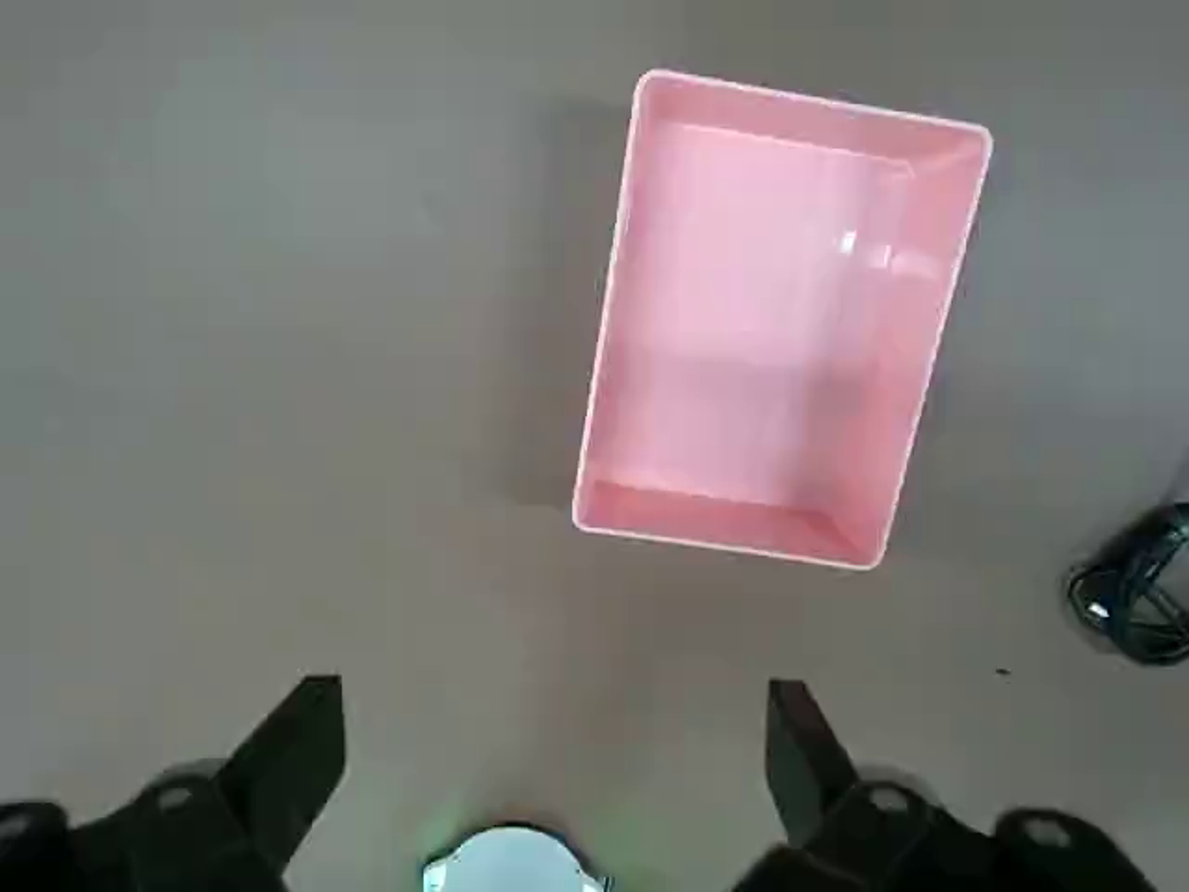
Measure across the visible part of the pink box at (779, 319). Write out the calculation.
Real size ≈ 32.6 cm
Edge pixels: (741, 553), (817, 98)
Size in the image = sqrt((817 - 741)^2 + (553 - 98)^2) = 461 px
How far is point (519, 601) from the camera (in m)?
0.67
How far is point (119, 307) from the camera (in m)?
0.60
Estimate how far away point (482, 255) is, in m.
0.59
